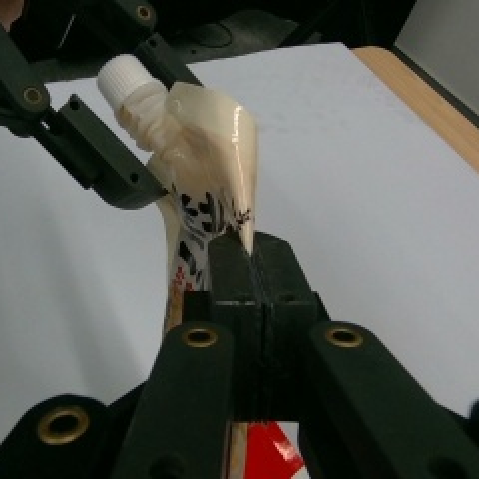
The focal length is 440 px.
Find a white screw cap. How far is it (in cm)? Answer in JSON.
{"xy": [124, 74], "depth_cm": 13.4}
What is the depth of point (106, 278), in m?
0.309
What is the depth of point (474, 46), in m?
1.347
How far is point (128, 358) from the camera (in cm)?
27.7
